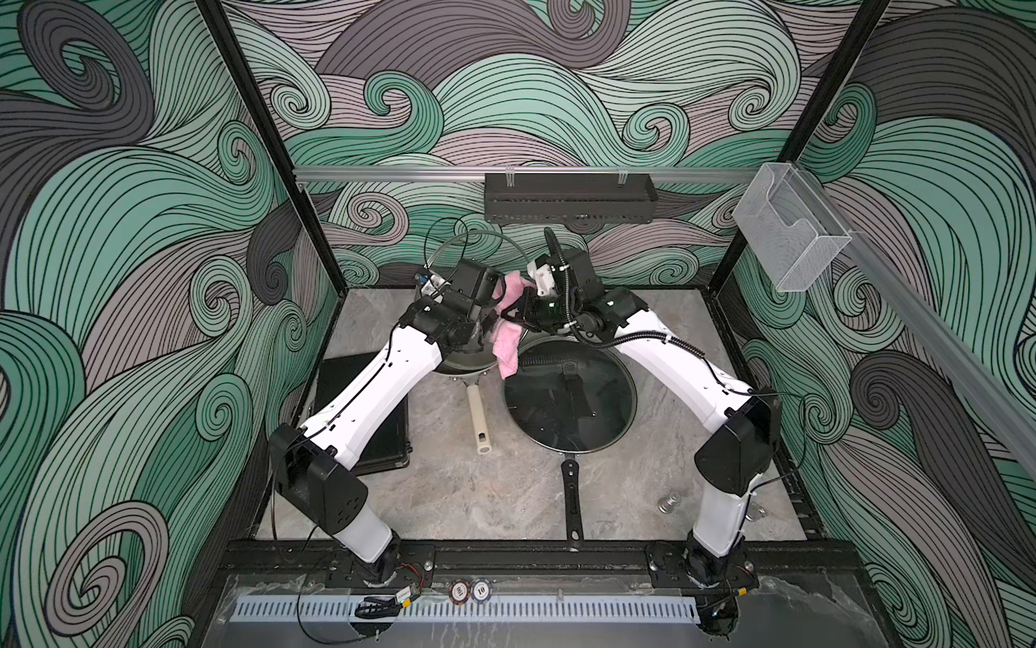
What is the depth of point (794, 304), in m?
0.941
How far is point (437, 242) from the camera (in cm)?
116.2
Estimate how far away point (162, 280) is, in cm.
63.8
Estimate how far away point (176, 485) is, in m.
0.664
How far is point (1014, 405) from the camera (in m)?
0.523
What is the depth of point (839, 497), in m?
0.812
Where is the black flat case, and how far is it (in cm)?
(388, 439), 49.4 cm
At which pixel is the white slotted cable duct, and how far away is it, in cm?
(246, 611), 71.1 cm
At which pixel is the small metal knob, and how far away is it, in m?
(665, 505), 0.804 m
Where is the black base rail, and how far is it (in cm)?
(742, 561), 74.9 cm
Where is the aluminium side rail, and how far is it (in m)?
(1013, 413), 0.515 m
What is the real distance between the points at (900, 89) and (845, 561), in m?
0.880
